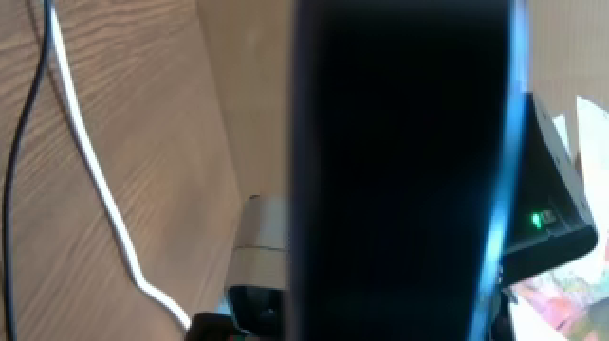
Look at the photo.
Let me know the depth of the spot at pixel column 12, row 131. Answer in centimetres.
Somewhere near 45.2 centimetres.
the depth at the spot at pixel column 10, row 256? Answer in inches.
16.9 inches or so.
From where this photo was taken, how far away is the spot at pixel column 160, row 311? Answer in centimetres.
Somewhere near 65.9 centimetres.
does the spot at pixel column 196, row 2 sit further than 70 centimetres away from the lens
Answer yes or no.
yes
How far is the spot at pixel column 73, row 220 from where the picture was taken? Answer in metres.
The depth is 0.516 metres.
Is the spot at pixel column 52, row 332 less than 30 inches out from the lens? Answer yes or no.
yes
